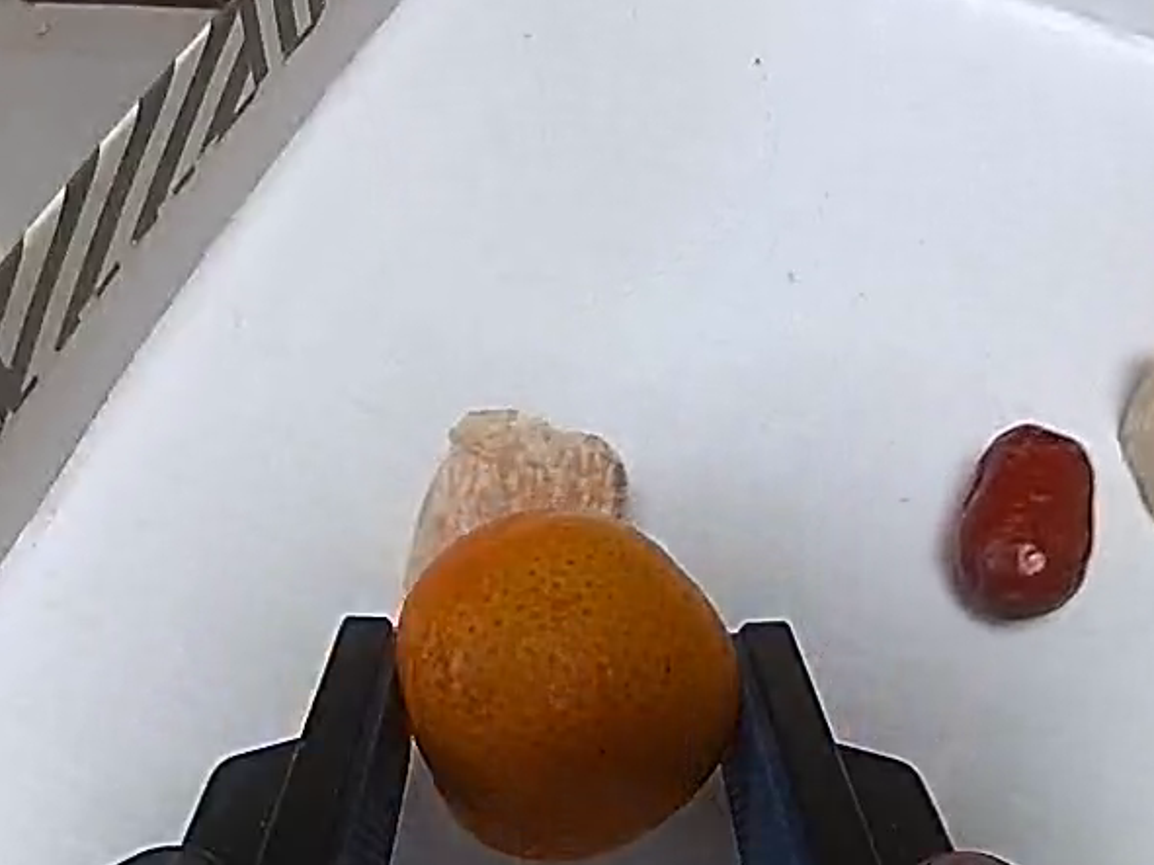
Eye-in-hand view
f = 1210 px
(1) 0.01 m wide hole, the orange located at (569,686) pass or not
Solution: no
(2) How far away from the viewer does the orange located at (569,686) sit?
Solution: ~0.100 m
